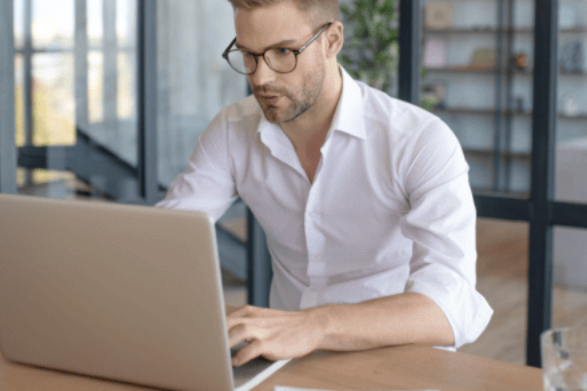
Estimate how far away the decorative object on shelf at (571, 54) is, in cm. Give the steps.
Edges: (571, 40), (571, 73)
Real size: about 11.0 cm
Size in pixels = 73 - 40 = 33 px
Focal length: about 810 px
Depth = focal length * real size / size in pixels = 810 * 11.0 / 33 = 270.0 cm
